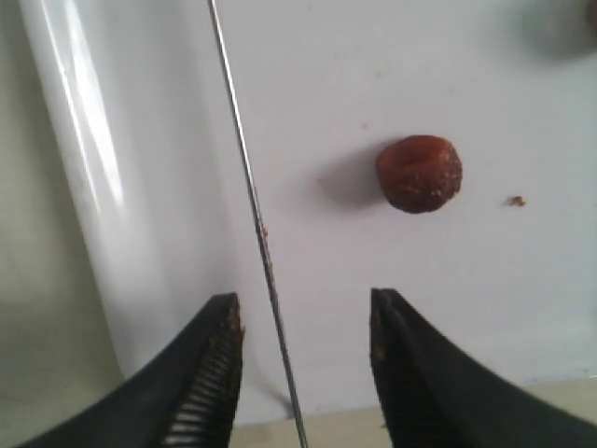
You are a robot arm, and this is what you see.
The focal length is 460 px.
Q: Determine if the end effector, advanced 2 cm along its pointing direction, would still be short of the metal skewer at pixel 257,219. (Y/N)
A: Y
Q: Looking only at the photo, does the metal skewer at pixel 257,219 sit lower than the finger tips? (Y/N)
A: N
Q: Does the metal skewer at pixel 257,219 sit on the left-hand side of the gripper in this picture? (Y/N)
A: Y
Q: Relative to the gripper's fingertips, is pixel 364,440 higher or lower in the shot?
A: lower
